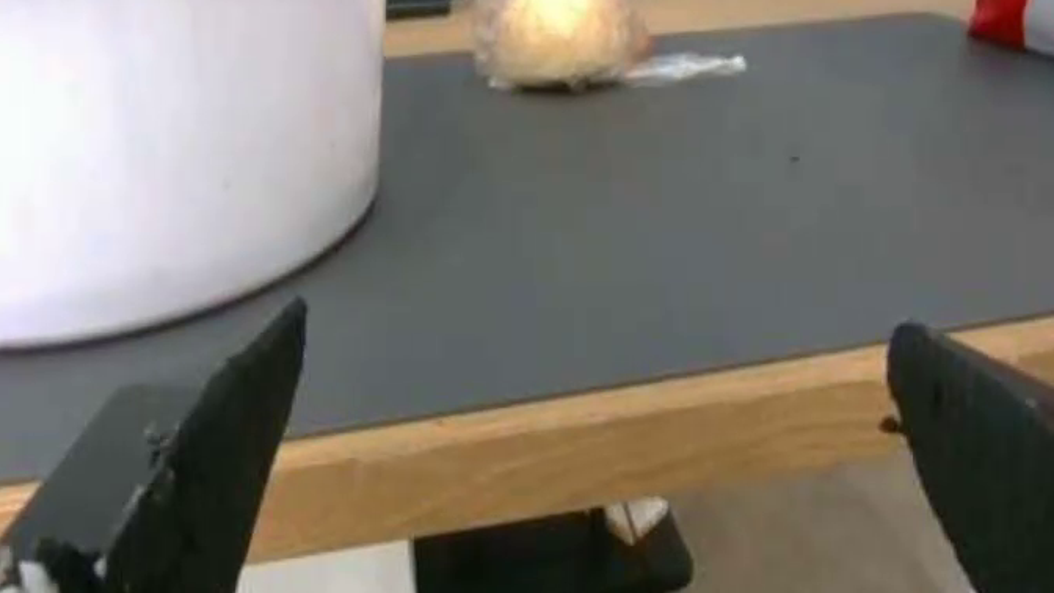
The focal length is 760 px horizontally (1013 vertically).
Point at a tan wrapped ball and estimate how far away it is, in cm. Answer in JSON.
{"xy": [556, 18], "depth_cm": 43.4}
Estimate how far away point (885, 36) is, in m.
0.54
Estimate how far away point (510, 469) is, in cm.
22.4
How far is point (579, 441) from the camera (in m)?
0.22
